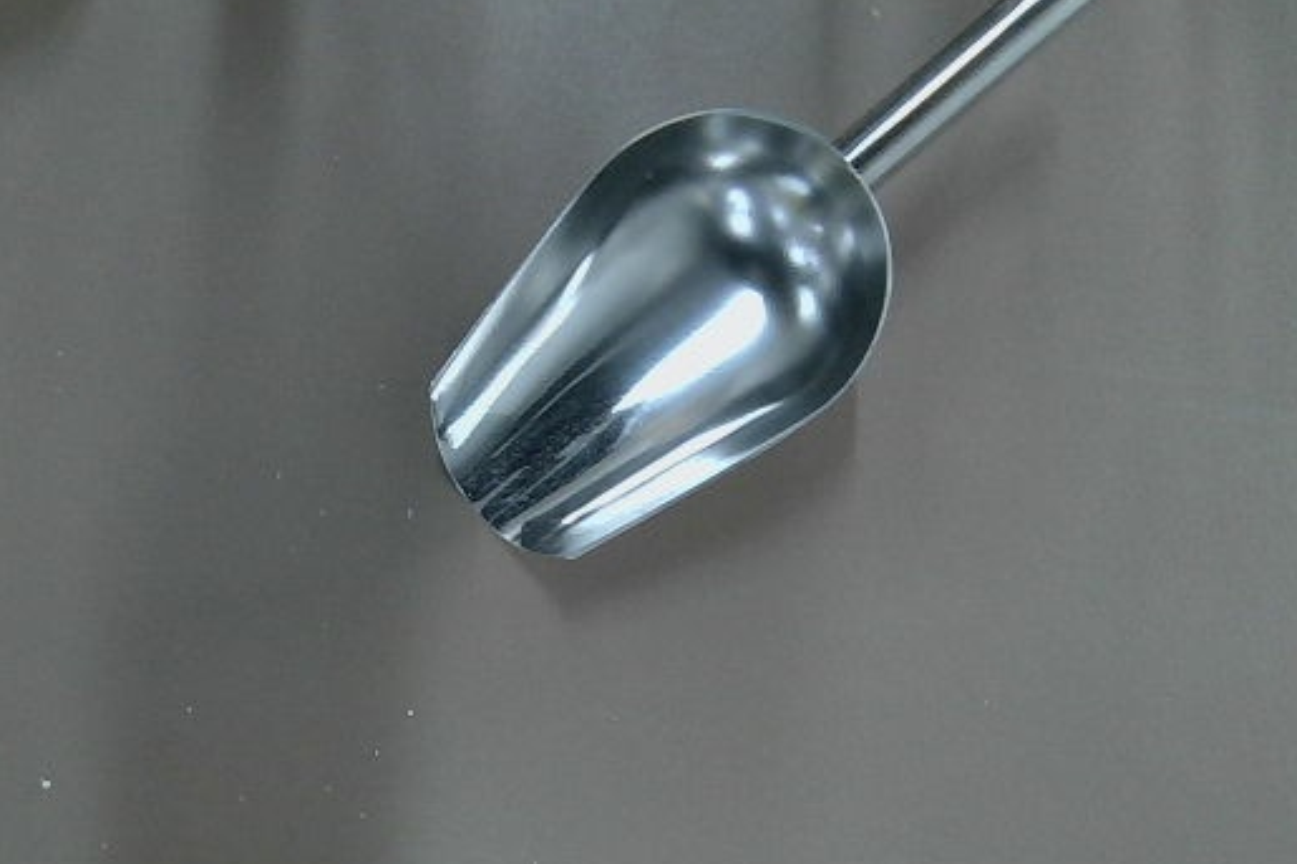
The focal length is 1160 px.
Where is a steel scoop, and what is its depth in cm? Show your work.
Pixel: (666, 326)
Edge pixels: (674, 121), (880, 328)
Size in the image = √((880 - 674)² + (328 - 121)²) = 292 px
Physical size ≈ 8.4 cm
Depth = focal length × physical size / size in the image = 1160 × 8.4 / 292 = 33.4 cm
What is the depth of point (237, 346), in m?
0.38
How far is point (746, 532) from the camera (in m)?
0.37
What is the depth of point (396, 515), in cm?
37.1
